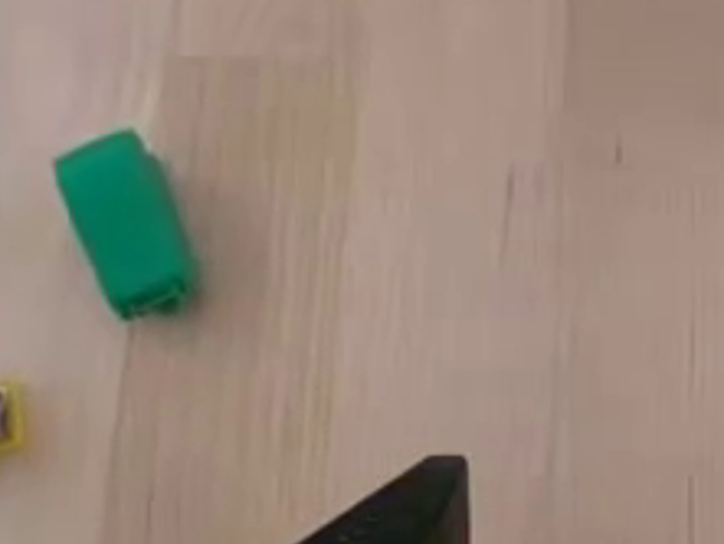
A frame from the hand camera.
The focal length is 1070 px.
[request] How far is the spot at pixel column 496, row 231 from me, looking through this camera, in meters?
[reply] 0.232 meters
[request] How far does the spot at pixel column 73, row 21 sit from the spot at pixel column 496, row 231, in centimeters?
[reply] 11.8 centimeters
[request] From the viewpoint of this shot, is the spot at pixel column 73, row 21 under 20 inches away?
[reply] yes
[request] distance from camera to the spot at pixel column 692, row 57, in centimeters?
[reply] 23.3 centimeters
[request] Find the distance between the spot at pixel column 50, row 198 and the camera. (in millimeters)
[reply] 262 millimeters
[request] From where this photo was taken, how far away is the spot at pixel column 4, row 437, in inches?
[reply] 9.5 inches
